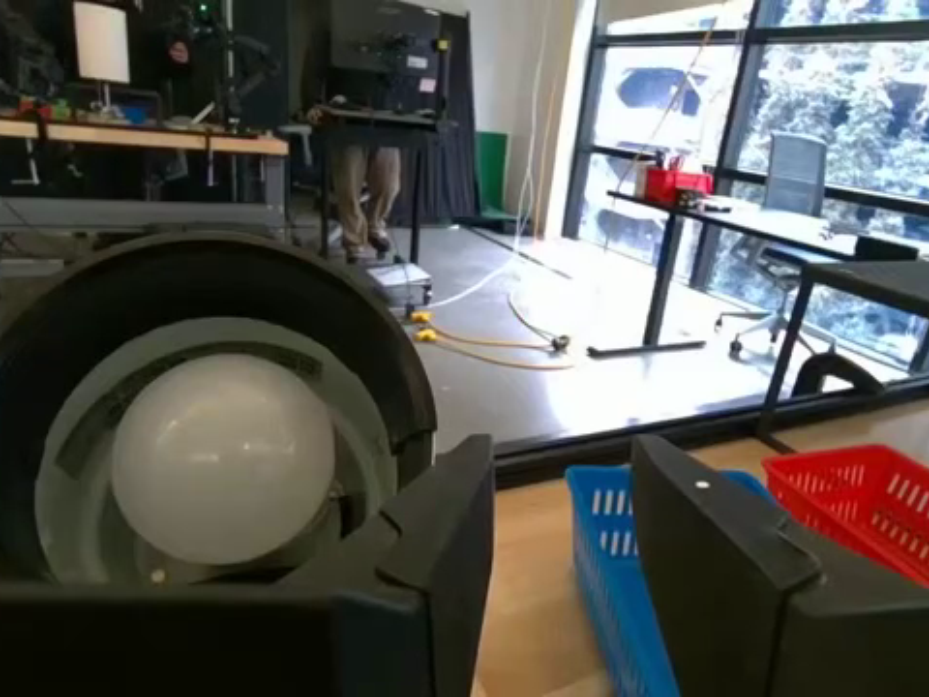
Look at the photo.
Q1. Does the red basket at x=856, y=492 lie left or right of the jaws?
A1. Right.

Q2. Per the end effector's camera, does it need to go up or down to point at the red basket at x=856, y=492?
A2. Down.

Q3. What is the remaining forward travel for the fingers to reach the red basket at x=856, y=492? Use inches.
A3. 10.4 inches.

